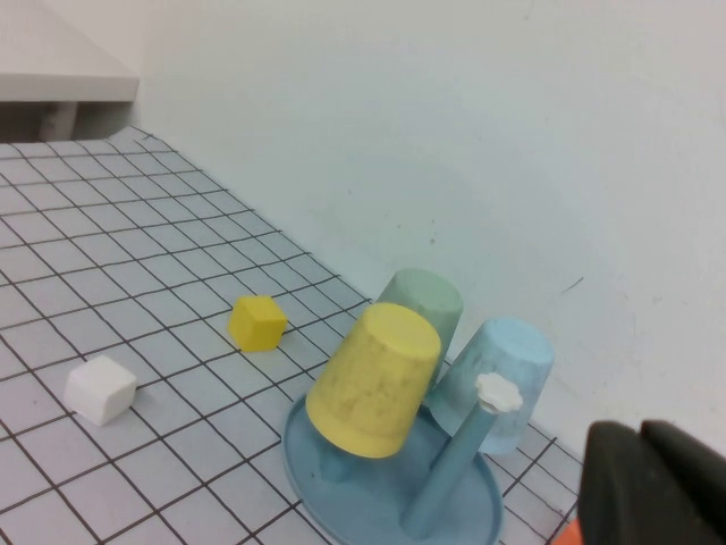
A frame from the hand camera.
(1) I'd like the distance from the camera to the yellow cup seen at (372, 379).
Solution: 14.5 inches.
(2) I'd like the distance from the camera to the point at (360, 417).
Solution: 14.9 inches.
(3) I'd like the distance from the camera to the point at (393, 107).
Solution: 24.3 inches.
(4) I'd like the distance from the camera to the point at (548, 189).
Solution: 21.8 inches.
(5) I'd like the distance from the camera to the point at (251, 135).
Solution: 28.4 inches.
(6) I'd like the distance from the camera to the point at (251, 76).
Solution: 27.7 inches.
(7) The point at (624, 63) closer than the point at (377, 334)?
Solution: No.
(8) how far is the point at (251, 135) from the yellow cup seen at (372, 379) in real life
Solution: 16.7 inches.
